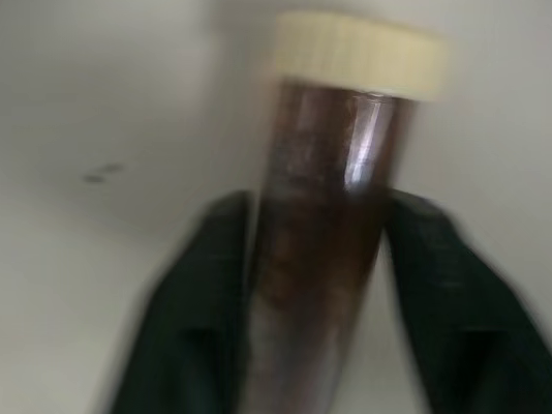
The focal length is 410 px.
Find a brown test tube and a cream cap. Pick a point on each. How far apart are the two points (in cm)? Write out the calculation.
Brown test tube: at (353, 75), depth ~ 7.6 cm
Cream cap: at (328, 49), depth ~ 7.7 cm
Offset across the image ~ 0.7 cm
Depth offset = 7.7 - 7.6 = 0.1 cm
Total distance = sqrt(offset across the image**2 + depth offset**2) = sqrt(0.7**2 + 0.1**2) = 0.7 cm
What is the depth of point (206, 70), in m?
0.10
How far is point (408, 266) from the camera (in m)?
0.08
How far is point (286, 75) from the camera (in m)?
0.08
